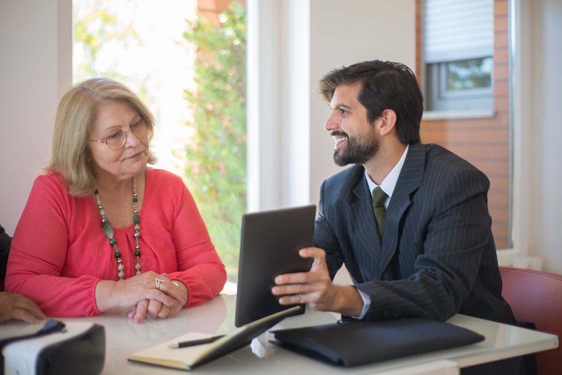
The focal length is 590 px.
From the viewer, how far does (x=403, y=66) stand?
2.04m

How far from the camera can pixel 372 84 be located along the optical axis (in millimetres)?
2016

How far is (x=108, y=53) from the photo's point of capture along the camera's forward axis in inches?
101

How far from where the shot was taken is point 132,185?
2037 mm

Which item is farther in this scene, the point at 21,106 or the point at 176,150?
the point at 176,150

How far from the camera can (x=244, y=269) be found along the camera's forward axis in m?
1.25

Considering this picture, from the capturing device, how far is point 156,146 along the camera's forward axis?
2.77 metres

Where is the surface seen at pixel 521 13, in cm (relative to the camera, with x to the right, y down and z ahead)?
(156, -112, 384)

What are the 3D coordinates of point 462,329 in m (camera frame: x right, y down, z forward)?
(0.41, 0.32, 1.33)

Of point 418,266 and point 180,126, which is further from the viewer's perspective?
point 180,126

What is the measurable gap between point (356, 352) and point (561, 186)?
315 centimetres

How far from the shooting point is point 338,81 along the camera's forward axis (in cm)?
208

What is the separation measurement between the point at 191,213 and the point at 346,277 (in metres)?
1.22

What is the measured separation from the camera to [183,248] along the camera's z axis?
1994 mm

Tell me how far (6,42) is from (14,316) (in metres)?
1.11

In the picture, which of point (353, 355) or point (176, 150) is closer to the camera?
point (353, 355)

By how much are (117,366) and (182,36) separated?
201 centimetres

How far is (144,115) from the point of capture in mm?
2000

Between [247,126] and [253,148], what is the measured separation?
13 cm

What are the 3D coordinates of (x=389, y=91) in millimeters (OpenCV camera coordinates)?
(367, -323, 2000)

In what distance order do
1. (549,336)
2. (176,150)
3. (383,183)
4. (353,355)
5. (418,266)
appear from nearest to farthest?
(353,355) < (549,336) < (418,266) < (383,183) < (176,150)

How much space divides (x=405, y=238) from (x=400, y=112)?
46 cm

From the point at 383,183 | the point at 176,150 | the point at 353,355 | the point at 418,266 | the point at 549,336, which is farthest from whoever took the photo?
the point at 176,150
